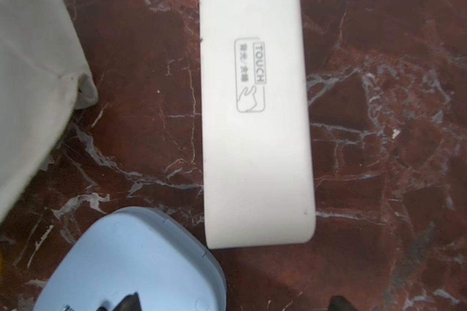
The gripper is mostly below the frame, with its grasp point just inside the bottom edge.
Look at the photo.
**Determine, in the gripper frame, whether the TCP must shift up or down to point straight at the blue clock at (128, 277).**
Move down.

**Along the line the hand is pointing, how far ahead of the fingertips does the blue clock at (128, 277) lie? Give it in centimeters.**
I'd say 3.2 cm.

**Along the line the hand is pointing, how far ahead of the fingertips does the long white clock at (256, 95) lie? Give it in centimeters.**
I'd say 4.8 cm.

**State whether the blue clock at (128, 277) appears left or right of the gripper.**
Should be left.

